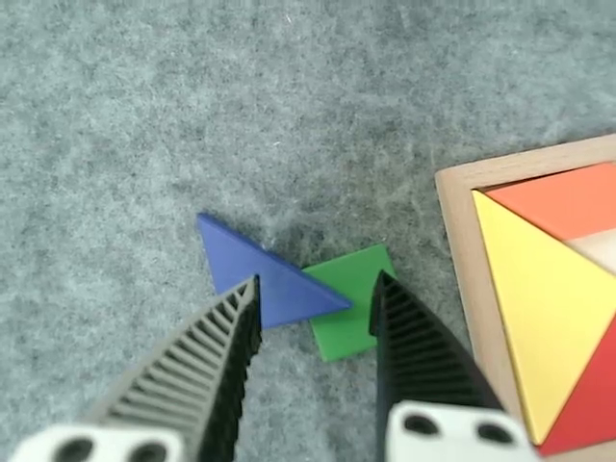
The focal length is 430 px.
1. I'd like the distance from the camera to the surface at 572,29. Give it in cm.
Maybe 18.1 cm.
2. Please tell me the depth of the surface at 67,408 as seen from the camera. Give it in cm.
Estimated at 16.9 cm.
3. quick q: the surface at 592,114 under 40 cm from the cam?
yes
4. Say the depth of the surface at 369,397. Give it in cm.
Depth: 16.9 cm.
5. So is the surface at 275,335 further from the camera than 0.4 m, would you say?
no
